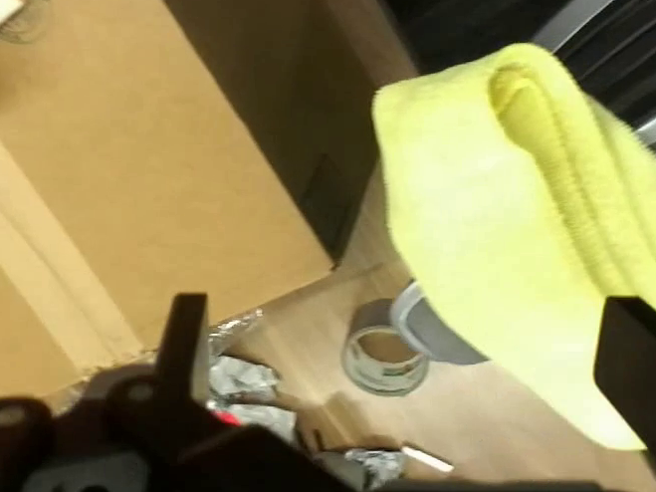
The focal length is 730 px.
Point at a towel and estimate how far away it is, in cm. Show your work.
Pixel: (546, 219)
Endpoints: (456, 331), (633, 134)
Size in pixels = sqrt((633 - 456)^2 + (331 - 134)^2) = 265 px
Actual size ≈ 10.4 cm
Depth = focal length * actual size / size in pixels = 730 * 10.4 / 265 = 28.6 cm
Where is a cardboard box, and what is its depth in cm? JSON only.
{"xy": [142, 172], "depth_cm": 43.6}
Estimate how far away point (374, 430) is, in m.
0.844
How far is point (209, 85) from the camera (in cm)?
39.7
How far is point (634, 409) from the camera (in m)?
0.145
